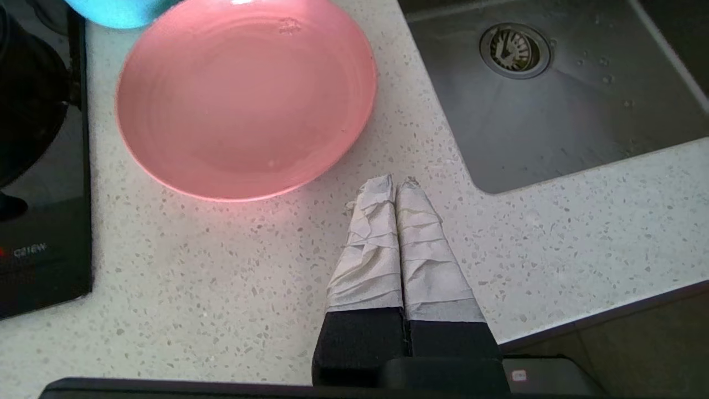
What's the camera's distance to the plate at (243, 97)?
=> 29.4 cm
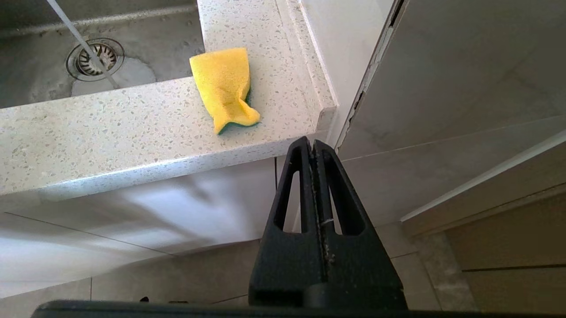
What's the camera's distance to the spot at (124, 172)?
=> 25.3 cm
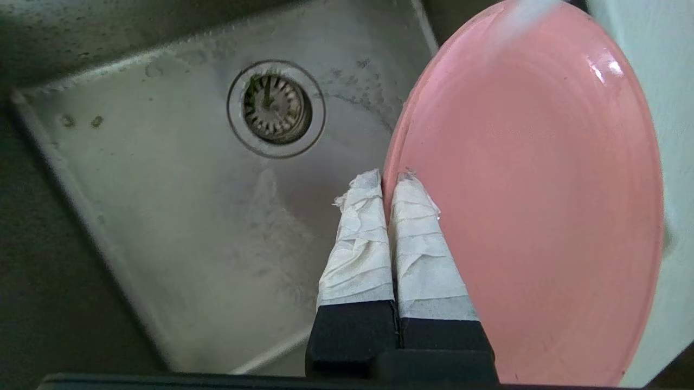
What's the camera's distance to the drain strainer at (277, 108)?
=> 43.8 cm
